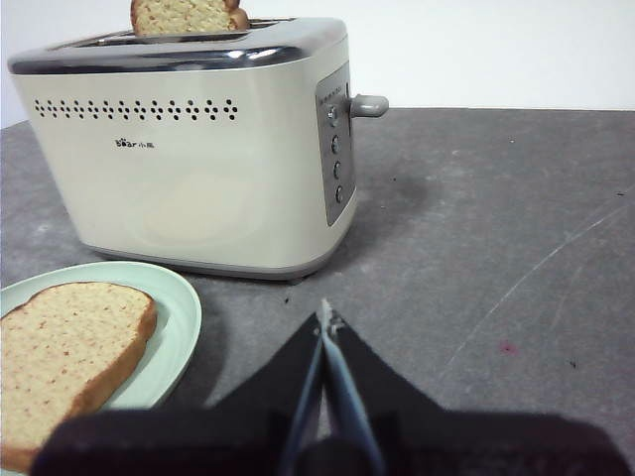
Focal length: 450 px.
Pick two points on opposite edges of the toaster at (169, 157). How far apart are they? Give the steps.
True size ≈ 24.2 cm
Edges: (49, 167), (353, 142)
Size in pixels = √((353 − 49)² + (167 − 142)²) = 305 px
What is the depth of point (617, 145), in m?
0.543
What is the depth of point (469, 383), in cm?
26.5
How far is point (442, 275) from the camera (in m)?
0.356
